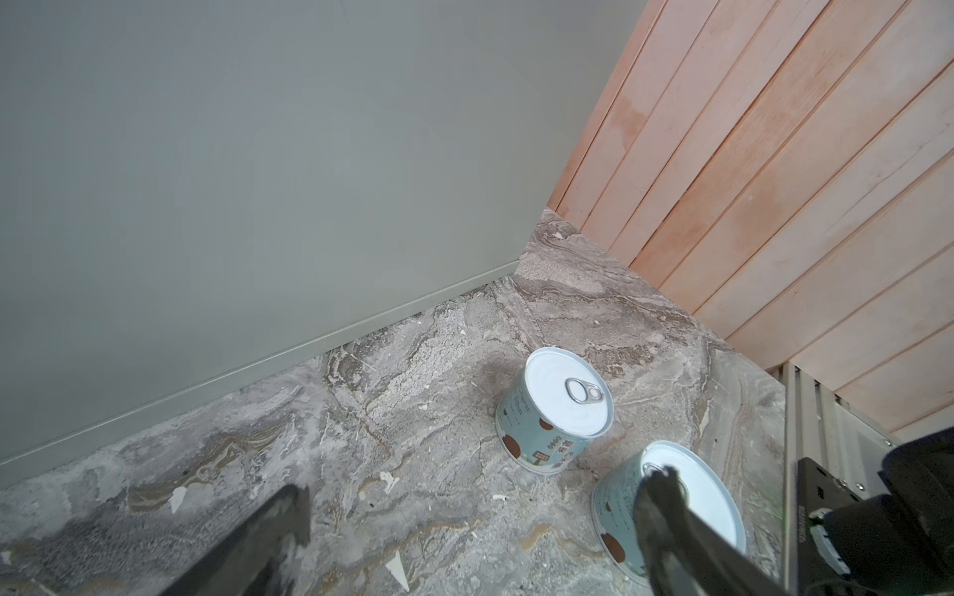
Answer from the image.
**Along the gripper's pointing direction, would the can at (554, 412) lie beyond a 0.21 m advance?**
Nope

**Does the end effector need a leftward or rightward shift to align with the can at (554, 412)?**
right

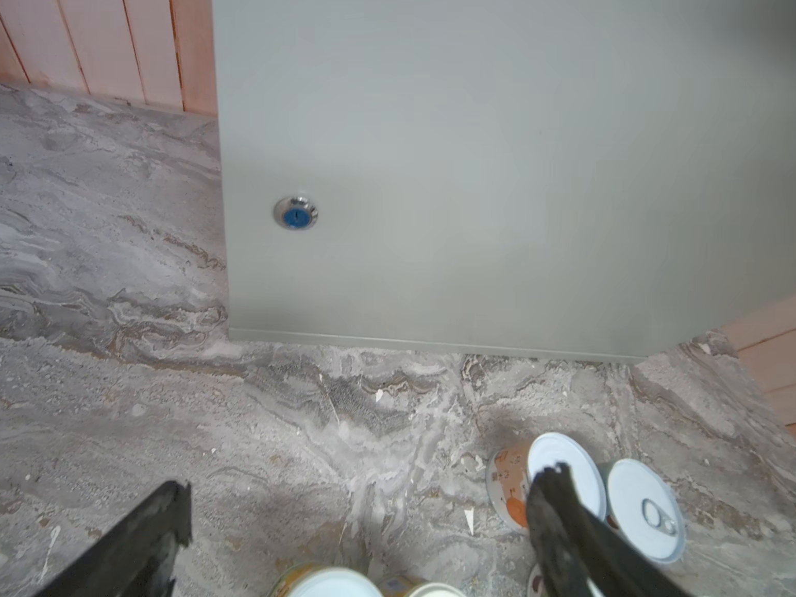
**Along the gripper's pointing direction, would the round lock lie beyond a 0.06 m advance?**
Yep

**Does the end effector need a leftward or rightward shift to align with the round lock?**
left

